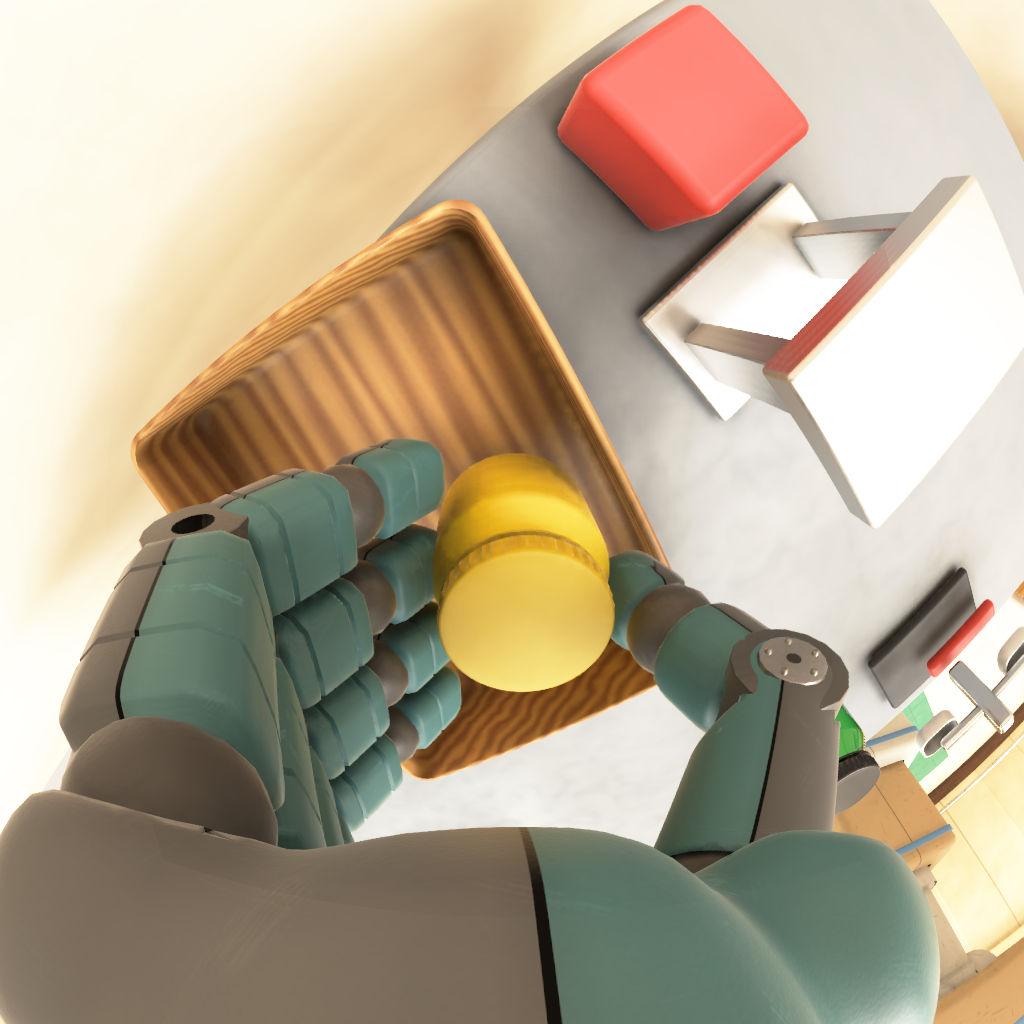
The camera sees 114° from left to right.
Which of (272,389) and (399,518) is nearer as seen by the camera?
(399,518)

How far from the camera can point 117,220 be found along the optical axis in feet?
0.65

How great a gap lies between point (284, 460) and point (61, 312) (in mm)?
195

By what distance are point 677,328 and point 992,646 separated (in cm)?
251.4

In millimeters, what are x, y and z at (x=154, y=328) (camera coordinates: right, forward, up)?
(-298, 339, 153)

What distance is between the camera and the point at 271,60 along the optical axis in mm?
193

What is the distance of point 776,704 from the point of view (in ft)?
0.31

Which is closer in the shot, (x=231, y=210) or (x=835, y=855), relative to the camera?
(x=835, y=855)

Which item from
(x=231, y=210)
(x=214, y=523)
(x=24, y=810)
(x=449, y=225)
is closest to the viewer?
(x=24, y=810)

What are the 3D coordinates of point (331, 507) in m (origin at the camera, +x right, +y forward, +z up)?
(-0.041, 0.111, 0.001)

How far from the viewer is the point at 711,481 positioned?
0.755 feet

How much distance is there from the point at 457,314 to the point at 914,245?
0.16 m

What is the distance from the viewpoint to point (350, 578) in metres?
0.13

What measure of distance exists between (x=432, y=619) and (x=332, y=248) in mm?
624

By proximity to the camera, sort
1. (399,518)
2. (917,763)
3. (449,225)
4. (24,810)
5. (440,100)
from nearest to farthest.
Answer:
(24,810)
(399,518)
(449,225)
(440,100)
(917,763)

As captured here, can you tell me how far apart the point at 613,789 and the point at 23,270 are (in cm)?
47.4

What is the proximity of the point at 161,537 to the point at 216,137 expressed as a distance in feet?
0.95

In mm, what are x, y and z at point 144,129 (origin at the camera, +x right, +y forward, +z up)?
(-184, 160, 192)

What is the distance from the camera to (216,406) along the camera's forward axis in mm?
197

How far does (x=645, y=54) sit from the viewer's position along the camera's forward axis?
10.8cm

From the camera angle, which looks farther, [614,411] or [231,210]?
[231,210]

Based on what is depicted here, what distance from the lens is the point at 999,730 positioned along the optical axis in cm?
20.0

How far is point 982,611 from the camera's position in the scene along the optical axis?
0.827 ft
